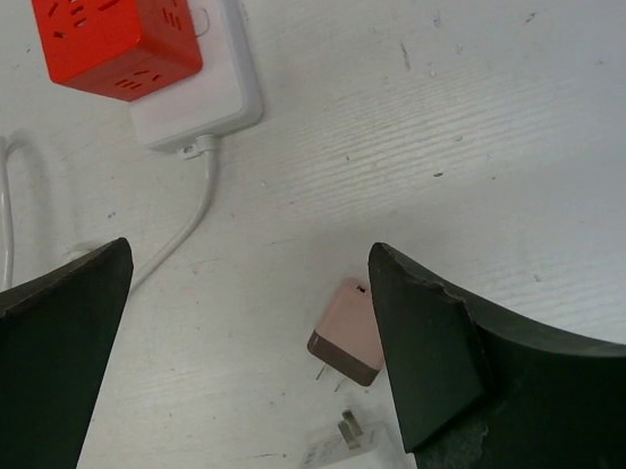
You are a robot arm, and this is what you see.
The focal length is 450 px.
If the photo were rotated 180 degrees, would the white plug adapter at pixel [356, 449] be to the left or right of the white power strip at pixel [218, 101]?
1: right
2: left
2
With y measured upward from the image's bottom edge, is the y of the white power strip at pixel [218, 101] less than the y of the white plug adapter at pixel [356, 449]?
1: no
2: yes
1
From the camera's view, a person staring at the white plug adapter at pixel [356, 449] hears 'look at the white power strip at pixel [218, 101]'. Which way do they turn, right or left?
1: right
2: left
2
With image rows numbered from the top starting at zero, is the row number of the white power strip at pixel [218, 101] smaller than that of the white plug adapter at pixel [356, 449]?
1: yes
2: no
1
